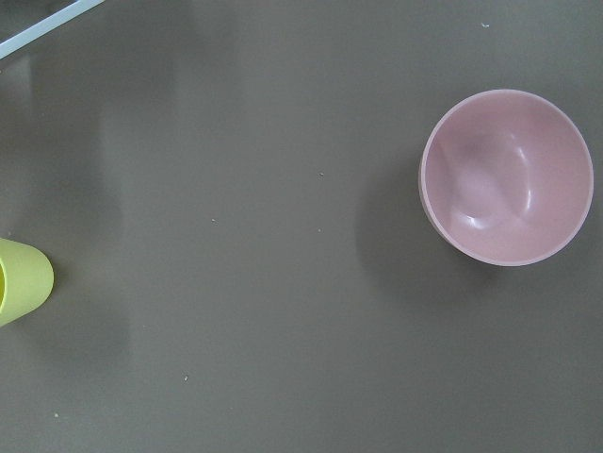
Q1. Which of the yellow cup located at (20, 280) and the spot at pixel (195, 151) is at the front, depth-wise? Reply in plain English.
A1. Measured from the camera, the closer of the yellow cup located at (20, 280) and the spot at pixel (195, 151) is the yellow cup located at (20, 280).

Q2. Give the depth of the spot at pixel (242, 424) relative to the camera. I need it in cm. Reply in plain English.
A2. The spot at pixel (242, 424) is at a depth of 36.3cm.

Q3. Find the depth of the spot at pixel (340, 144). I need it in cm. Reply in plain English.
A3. From where the picture was taken, the spot at pixel (340, 144) is about 38.0cm away.

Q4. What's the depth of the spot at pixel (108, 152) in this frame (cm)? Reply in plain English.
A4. The picture puts the spot at pixel (108, 152) at a depth of 36.7cm.

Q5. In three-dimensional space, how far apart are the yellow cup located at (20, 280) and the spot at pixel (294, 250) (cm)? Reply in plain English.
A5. The Euclidean distance from the yellow cup located at (20, 280) to the spot at pixel (294, 250) measures 20.1cm.

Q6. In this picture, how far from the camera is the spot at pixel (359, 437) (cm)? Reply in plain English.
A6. The camera depth at the spot at pixel (359, 437) is 36.9cm.

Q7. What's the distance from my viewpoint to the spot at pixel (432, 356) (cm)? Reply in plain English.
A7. The depth of the spot at pixel (432, 356) is 37.6cm.

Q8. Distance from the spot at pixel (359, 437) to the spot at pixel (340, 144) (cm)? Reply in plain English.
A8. The estimated distance from the spot at pixel (359, 437) to the spot at pixel (340, 144) is 24.9cm.

